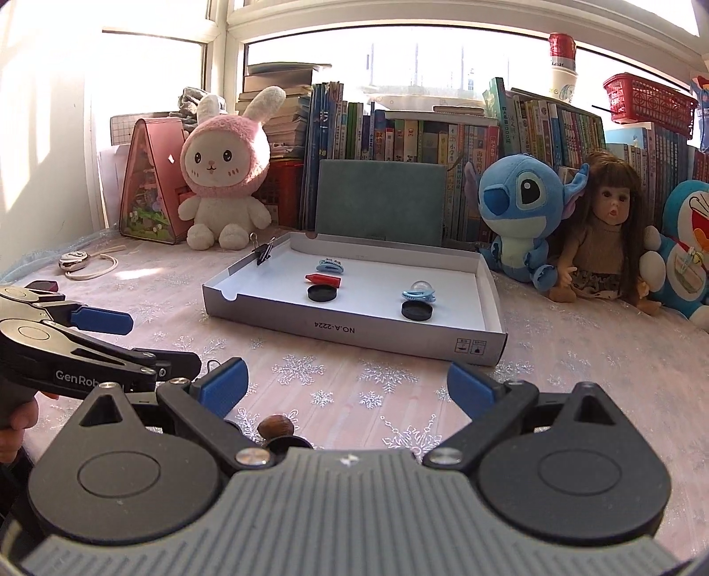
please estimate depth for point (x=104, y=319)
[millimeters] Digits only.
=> 189
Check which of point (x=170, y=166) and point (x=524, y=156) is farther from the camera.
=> point (x=170, y=166)
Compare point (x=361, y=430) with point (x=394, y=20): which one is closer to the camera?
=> point (x=361, y=430)
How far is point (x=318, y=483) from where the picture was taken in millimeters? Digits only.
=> 49
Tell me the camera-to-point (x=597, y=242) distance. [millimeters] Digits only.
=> 394
